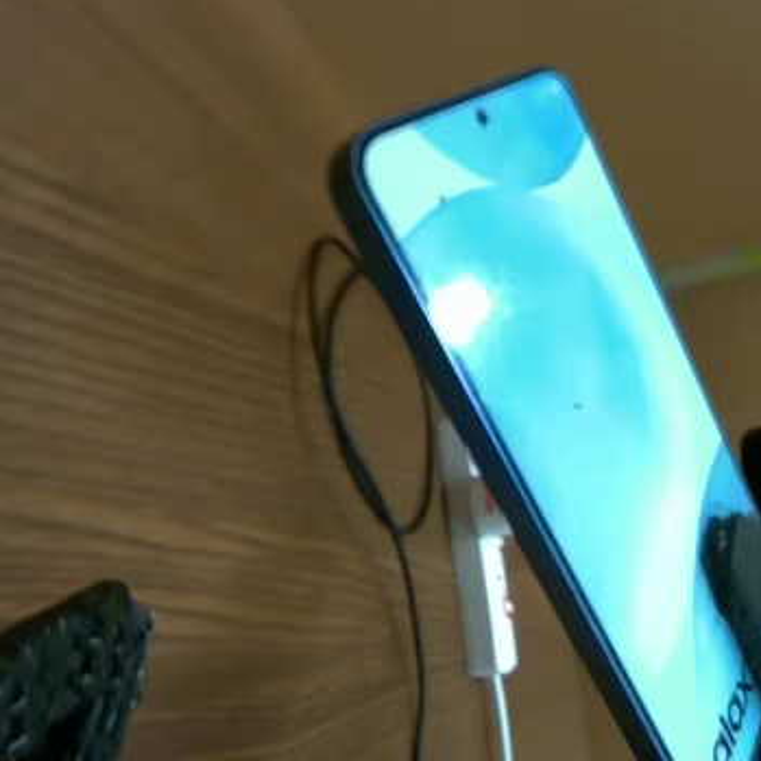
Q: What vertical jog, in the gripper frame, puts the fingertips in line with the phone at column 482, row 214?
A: 1.7 in up
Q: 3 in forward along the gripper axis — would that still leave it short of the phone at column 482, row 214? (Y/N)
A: N
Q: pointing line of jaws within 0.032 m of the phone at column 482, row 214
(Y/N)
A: N
